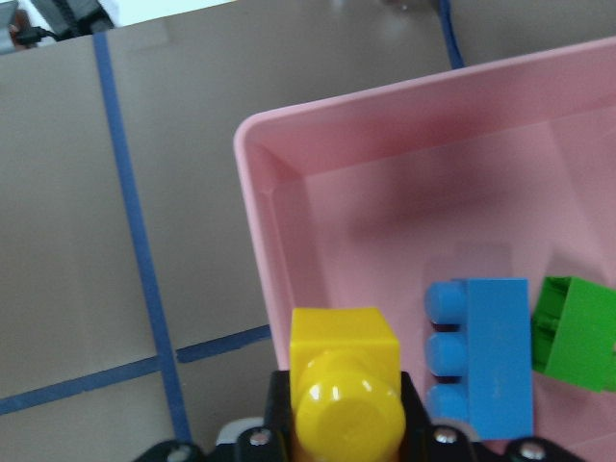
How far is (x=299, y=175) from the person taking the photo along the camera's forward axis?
0.308 m

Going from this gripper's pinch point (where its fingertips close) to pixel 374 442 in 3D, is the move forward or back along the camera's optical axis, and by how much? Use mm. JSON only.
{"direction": "back", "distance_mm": 52}

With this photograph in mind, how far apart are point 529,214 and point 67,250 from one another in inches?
12.60

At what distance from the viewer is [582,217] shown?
314mm

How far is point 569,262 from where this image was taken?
310 millimetres

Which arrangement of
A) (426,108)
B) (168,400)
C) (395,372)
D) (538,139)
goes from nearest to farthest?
(395,372) < (426,108) < (168,400) < (538,139)

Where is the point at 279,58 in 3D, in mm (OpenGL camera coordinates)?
(-22, 127, -324)

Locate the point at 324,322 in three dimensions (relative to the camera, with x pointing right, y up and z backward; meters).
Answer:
(0.004, -0.028, -0.140)

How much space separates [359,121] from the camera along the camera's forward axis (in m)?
0.248

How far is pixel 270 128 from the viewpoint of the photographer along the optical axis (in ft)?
0.761

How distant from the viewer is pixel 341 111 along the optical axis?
0.232 meters

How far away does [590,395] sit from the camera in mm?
300

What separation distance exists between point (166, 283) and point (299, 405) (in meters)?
0.211

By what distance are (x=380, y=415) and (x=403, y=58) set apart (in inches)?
11.10

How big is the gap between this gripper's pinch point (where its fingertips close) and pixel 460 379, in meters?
0.145

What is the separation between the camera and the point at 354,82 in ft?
1.063

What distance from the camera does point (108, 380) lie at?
0.294 meters

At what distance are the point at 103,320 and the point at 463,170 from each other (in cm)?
26.7

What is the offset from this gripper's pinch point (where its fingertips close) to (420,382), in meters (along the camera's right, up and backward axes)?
(0.060, -0.042, -0.136)

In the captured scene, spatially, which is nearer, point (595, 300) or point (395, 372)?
point (395, 372)

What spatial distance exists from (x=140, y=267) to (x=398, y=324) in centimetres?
18.0

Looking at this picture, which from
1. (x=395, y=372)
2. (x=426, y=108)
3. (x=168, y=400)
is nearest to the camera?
(x=395, y=372)

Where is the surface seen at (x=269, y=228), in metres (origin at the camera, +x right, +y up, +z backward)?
(-0.027, 0.003, -0.293)

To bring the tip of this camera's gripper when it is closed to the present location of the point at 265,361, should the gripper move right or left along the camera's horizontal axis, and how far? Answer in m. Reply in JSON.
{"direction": "left", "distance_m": 0.043}

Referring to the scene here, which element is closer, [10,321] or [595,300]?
[595,300]

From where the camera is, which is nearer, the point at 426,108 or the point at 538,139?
the point at 426,108

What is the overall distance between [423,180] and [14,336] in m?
0.295
